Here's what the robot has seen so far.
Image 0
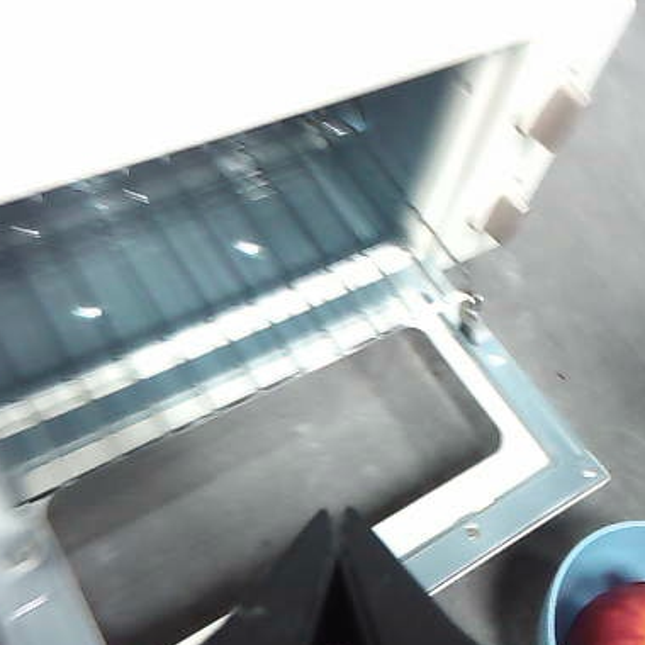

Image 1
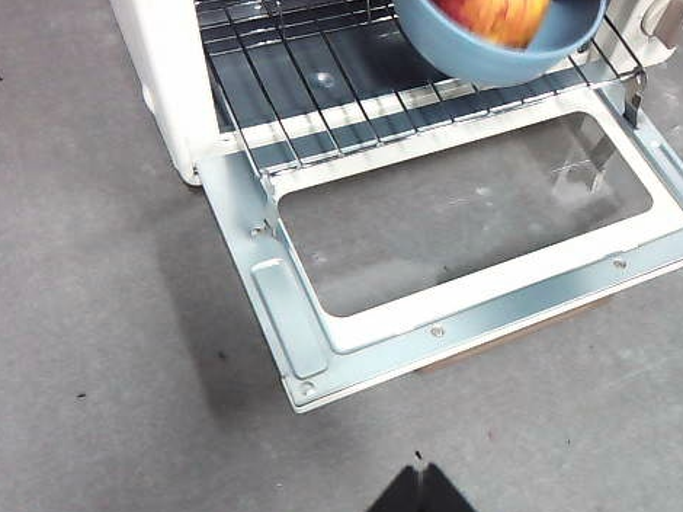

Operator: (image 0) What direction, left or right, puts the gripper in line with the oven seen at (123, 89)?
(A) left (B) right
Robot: A
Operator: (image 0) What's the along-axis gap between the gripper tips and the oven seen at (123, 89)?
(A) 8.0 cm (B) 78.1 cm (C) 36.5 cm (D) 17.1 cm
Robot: D
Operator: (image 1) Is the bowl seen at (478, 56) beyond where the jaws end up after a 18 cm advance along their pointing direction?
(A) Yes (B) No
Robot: A
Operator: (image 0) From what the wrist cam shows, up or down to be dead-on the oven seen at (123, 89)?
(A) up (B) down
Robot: A
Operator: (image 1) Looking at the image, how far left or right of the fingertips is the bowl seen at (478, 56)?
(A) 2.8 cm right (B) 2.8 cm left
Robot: A
